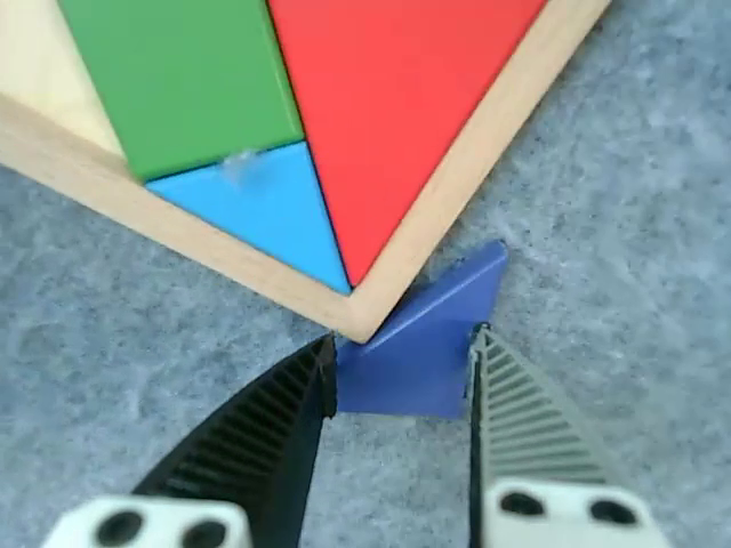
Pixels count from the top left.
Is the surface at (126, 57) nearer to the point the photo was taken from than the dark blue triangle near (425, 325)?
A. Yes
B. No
A. Yes
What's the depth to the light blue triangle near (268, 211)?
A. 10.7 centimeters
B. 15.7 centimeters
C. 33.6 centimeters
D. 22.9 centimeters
A. 10.7 centimeters
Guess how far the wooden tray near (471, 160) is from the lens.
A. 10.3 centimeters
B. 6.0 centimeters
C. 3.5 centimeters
A. 10.3 centimeters
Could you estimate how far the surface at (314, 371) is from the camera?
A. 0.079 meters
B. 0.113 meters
B. 0.113 meters
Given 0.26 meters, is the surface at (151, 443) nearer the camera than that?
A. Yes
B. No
A. Yes
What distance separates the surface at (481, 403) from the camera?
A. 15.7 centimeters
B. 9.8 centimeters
B. 9.8 centimeters
